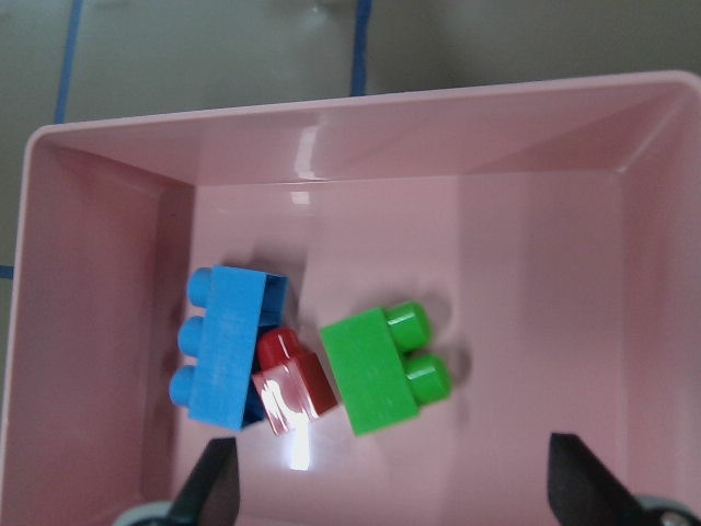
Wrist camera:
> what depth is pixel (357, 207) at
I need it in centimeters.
Somewhere near 32.4 centimeters.
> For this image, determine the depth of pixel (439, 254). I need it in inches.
It's 12.1 inches away.
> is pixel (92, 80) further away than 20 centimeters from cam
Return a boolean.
True
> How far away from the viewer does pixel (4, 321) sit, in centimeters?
I'd say 40.3 centimeters.
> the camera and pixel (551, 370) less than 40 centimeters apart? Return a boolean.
True
